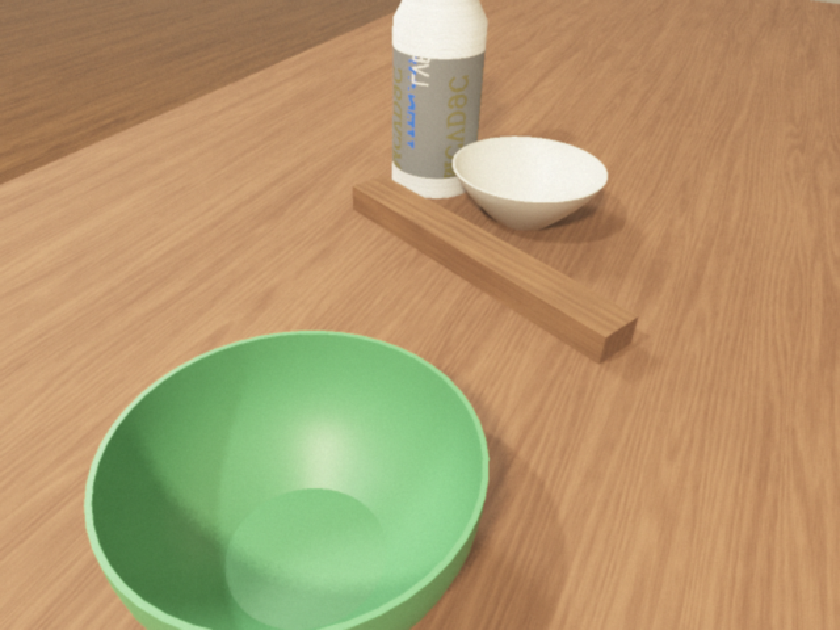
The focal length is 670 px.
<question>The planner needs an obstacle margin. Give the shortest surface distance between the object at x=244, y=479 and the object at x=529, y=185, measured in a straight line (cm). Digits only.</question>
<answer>18</answer>
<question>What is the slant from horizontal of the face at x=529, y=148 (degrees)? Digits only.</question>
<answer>59</answer>
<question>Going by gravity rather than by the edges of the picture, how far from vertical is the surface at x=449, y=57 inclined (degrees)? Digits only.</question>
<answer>1</answer>
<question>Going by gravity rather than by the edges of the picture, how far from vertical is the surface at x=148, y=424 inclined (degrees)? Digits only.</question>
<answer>6</answer>
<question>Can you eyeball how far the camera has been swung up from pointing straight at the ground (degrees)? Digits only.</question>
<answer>53</answer>
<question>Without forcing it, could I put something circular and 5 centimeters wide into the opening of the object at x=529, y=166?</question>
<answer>Yes.</answer>
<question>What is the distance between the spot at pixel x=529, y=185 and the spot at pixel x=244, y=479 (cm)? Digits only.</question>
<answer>31</answer>
